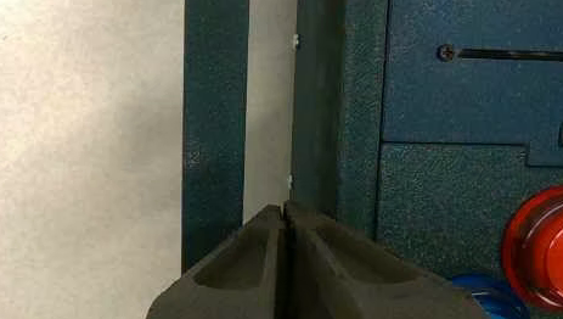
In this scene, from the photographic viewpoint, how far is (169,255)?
0.204m

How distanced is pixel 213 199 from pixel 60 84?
100 mm

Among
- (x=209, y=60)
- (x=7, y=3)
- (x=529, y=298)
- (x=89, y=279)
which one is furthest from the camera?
(x=89, y=279)

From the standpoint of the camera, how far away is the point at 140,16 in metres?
0.183

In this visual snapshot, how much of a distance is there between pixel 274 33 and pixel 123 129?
2.58 inches

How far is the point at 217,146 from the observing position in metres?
0.115

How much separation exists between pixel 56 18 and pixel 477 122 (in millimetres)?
143

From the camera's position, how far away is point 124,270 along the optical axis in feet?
0.664

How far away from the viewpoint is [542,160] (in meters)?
0.124

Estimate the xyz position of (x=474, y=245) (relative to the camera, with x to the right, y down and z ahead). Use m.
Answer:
(0.045, 0.020, 0.126)

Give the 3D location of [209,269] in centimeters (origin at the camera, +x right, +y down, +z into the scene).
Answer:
(-1.3, 2.0, 9.6)

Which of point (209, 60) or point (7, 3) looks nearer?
point (209, 60)

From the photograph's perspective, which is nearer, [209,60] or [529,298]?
[209,60]

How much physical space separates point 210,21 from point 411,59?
44mm

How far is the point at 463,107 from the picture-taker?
118 mm

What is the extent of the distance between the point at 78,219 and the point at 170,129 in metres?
0.049

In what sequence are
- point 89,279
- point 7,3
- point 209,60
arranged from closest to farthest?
point 209,60, point 7,3, point 89,279

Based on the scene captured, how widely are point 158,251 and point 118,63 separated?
0.239 ft

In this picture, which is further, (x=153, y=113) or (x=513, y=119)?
(x=153, y=113)

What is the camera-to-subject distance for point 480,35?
0.115 metres

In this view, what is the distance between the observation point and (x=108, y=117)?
189mm

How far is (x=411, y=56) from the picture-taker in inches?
4.49

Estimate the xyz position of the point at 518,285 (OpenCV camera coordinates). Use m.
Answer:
(0.056, 0.030, 0.130)
